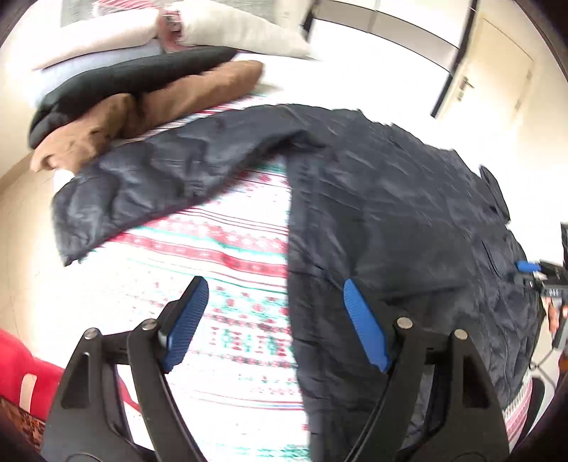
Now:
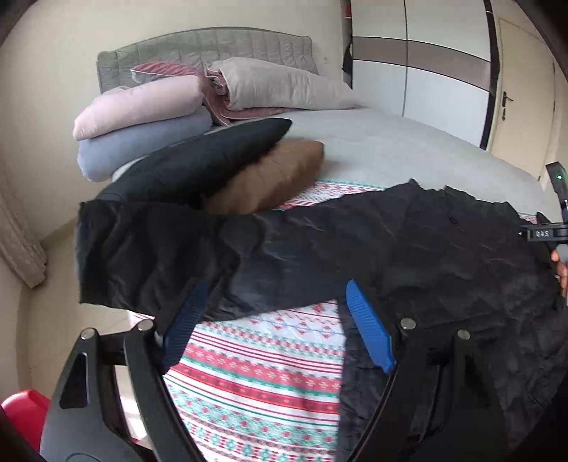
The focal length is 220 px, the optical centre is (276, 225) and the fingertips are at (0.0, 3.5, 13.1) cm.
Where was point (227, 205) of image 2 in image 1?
[163, 98]
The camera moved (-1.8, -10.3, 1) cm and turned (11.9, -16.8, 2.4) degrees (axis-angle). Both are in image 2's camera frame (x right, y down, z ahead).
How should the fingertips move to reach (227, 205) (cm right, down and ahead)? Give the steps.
In image 1: (163, 98)
Lens distortion: too large to triangulate
Estimated depth ≈ 34.8 cm
Right of the camera ≈ -7.9 cm
Down from the camera ≈ -3.2 cm
From the fingertips = (right, down, depth) - fingertips = (-7.9, -3.2, 34.8) - (0.0, 3.5, 13.1) = (-7.9, -6.7, 21.7) cm
Is that point where the fingertips would close? no
